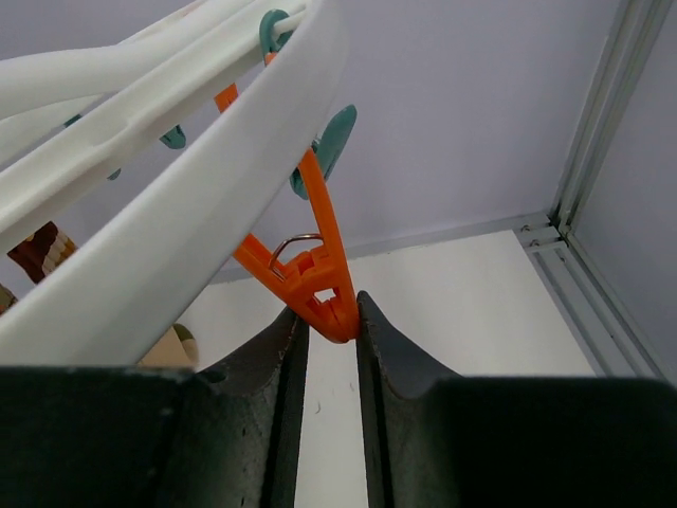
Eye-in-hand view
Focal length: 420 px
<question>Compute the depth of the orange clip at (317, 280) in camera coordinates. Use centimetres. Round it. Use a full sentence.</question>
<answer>The orange clip at (317, 280) appears at a camera distance of 12 cm.</answer>
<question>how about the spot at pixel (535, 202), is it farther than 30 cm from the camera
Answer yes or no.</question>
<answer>Yes.</answer>
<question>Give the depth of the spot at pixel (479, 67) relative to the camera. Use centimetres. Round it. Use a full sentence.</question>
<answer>From where the picture was taken, the spot at pixel (479, 67) is about 43 cm away.</answer>
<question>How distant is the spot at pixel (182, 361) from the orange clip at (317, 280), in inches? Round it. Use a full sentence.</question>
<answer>The distance separating the orange clip at (317, 280) and the spot at pixel (182, 361) is roughly 17 in.</answer>
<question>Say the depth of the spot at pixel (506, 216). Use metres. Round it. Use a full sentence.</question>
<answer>The distance between the lens and the spot at pixel (506, 216) is 0.60 m.</answer>
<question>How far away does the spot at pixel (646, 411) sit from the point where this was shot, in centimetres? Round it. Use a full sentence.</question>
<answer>The distance from the camera to the spot at pixel (646, 411) is 3 cm.</answer>
